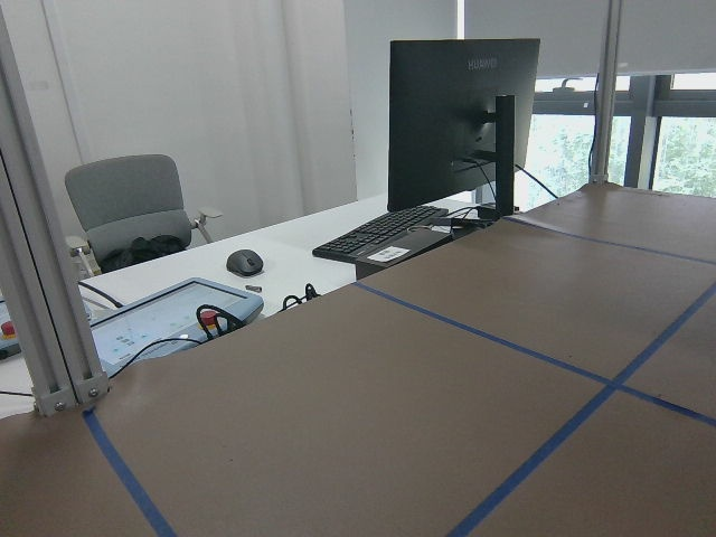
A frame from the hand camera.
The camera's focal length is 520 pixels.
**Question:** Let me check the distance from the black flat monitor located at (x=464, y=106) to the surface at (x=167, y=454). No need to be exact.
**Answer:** 88 centimetres

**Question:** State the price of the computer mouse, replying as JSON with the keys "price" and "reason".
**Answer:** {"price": null, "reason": "The photo doesn't show what the mouse costs, so I can't tell."}

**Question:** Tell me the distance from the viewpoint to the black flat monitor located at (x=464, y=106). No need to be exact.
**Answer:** 107 centimetres

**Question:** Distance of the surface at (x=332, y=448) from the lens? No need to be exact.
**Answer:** 46 centimetres

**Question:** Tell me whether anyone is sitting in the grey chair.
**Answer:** No, the chair has nobody in it.

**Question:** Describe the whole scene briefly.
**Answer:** A brown surface marked with blue lines fills the foreground, with metal posts standing on it. Behind it is a white desk holding a black monitor, a keyboard, a mouse and a light-coloured control panel with a red knob. A grey office chair stands beyond the desk, and there are windows on the right with greenery outside.

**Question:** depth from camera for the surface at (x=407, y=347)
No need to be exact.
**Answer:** 61 centimetres

